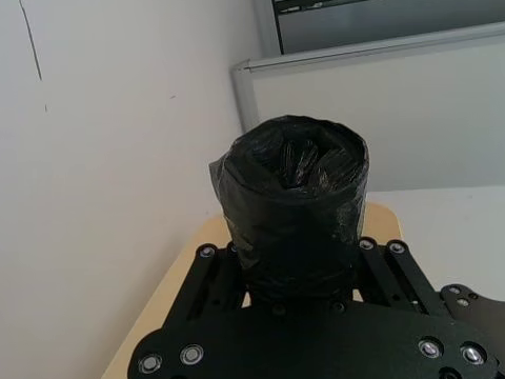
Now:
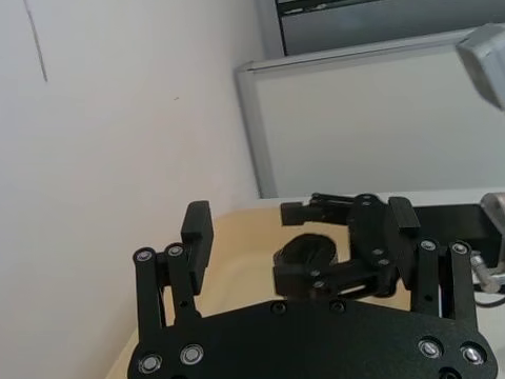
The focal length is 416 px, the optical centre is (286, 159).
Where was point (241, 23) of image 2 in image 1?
[237, 22]
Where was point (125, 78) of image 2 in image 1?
[121, 76]
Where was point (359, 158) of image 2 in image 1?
hidden
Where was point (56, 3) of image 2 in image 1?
[50, 0]
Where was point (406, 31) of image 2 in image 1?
[403, 29]
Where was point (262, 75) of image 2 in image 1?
[259, 73]
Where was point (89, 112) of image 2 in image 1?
[85, 110]
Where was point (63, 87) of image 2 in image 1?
[58, 85]
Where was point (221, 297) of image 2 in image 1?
hidden
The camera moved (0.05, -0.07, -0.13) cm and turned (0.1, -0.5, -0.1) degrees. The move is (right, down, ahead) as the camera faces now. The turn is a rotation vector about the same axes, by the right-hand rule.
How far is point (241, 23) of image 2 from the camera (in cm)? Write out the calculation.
In image 1: (237, 22)
Lens distortion: small
With the camera's turn undone = (237, 22) rotated by (-0.1, 0.5, 0.1) degrees = (241, 23)
Parallax in x = 241 − 241 = 0 px, too small to triangulate
Estimated depth ≈ 80.9 cm
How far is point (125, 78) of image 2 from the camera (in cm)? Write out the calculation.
In image 1: (121, 76)
Lens distortion: small
With the camera's turn undone = (121, 76) rotated by (-0.1, 0.5, 0.1) degrees = (125, 77)
Parallax in y = 77 − 78 = -1 px, too small to triangulate
Estimated depth ≈ 43.1 cm
